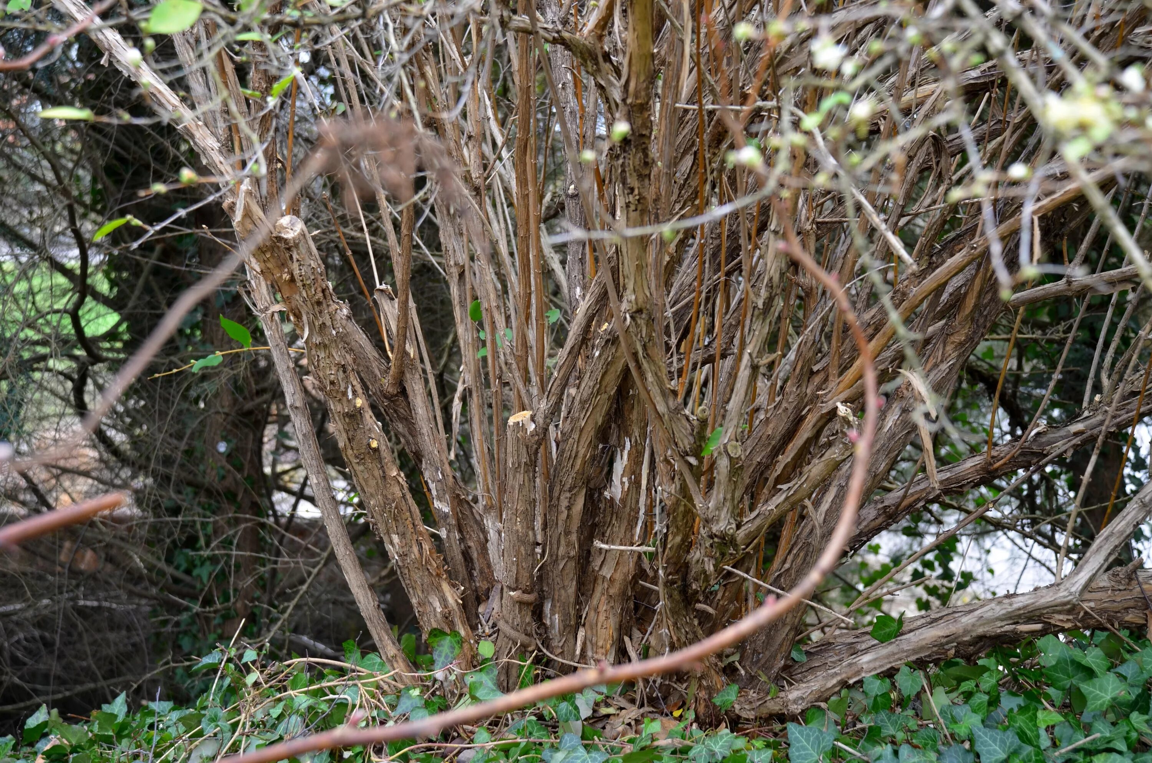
Compute the norm of the vector from the brown branch at pixel x=1080, y=286 to the dry stick at pixel x=612, y=286.
A) 0.7 m
B) 0.4 m
A)
In this image, which is closer: the brown branch at pixel x=1080, y=286 or the dry stick at pixel x=612, y=286?
A) the brown branch
B) the dry stick
B)
In this picture, how far from the camera is pixel x=980, y=469?
A) 0.9 m
B) 1.8 m
C) 3.7 m
D) 0.4 m
B)
Pixel x=547, y=636 and pixel x=980, y=469: distance?
A) 0.4 m
B) 2.6 m
C) 1.4 m
D) 0.7 m
D)
does pixel x=547, y=636 exceed 2.5 m in distance from the camera
A) Yes
B) No
B)
If you stretched a string from pixel x=527, y=482 straight to pixel x=1042, y=620, how long would it be?
A) 0.4 m
B) 0.8 m
C) 1.4 m
B)
